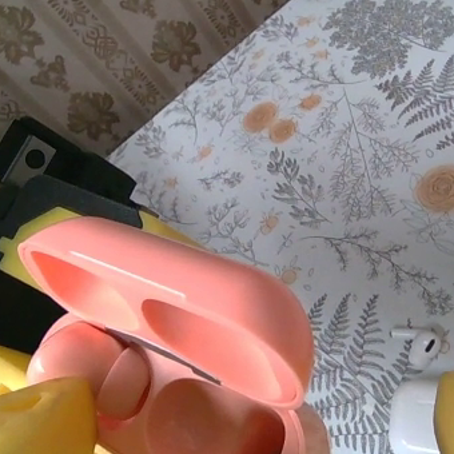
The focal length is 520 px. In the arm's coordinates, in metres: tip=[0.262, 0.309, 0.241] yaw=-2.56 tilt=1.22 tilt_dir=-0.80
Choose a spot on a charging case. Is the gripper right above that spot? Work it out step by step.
Charging case: at (223, 430)
Spot straight below the gripper: (265, 398)
Error right in the image ≈ -0.006 m
Error up in the image ≈ -0.006 m
Image right, in the arm's axes = (cos(yaw), sin(yaw)) = (cos(-2.56), sin(-2.56)) = (-0.836, -0.549)
Image up, in the arm's axes = (-sin(yaw), cos(yaw)) = (0.549, -0.836)
Move = error right * image right + error up * image up = -0.006 * (-0.836, -0.549) + (-0.006) * (0.549, -0.836) = (0.002, 0.008) m
Target = tip + move = (0.262, 0.309) + (0.002, 0.008) = (0.264, 0.317) m
Distance to move = sqrt(0.002^2 + 0.008^2) = 0.008 m
Lined up (within 0.02 m)? 0.008 < 0.02, so yes
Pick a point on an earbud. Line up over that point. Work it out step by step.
Earbud: at (425, 346)
Spot straight below the gripper: (265, 398)
Error right in the image ≈ -0.003 m
Error up in the image ≈ 0.103 m
Image right, in the arm's axes = (cos(yaw), sin(yaw)) = (cos(-2.56), sin(-2.56)) = (-0.836, -0.549)
Image up, in the arm's axes = (-sin(yaw), cos(yaw)) = (0.549, -0.836)
Move = error right * image right + error up * image up = -0.003 * (-0.836, -0.549) + 0.103 * (0.549, -0.836) = (0.059, -0.084) m
Target = tip + move = (0.262, 0.309) + (0.059, -0.084) = (0.321, 0.225) m
Distance to move = sqrt(0.059^2 + (-0.084)^2) = 0.103 m
Lined up already (within 0.02 m)? 0.103 >= 0.02, so no
